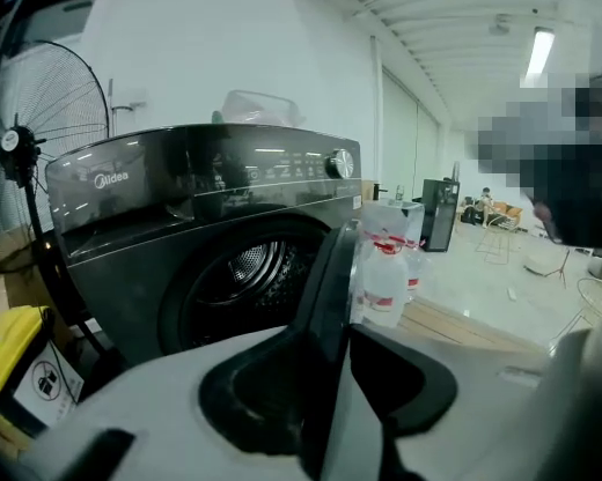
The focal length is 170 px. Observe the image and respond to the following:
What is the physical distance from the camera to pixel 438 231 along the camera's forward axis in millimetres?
2033

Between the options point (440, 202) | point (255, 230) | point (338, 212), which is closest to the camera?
point (255, 230)

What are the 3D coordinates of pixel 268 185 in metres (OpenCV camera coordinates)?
(-0.052, -0.085, 0.264)

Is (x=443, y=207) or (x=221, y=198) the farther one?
(x=443, y=207)

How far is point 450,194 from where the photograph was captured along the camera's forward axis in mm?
1832

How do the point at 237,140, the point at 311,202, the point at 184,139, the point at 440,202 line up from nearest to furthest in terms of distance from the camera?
the point at 184,139 → the point at 237,140 → the point at 311,202 → the point at 440,202

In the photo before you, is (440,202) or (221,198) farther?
(440,202)

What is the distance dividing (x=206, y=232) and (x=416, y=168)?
12.123ft

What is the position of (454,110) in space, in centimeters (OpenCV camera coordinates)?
(359.6, -320.2, 268.6)

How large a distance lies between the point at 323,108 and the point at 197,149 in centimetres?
129.9

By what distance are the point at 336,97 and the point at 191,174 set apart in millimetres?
1474

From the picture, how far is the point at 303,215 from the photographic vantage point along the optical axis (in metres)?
0.323

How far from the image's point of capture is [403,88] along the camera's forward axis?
1906 mm

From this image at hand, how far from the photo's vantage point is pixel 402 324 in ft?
3.163

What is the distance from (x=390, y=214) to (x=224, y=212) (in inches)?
53.00

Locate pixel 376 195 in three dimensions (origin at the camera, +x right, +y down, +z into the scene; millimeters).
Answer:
(752, -451, 1618)

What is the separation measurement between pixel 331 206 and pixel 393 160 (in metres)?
2.400

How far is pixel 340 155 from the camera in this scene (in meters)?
0.331

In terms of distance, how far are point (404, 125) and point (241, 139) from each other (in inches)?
119.81

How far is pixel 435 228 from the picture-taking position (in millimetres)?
2028

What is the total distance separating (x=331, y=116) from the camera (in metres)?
1.178

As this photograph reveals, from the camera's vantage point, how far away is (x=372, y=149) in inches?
62.28

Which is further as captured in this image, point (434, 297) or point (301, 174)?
point (434, 297)
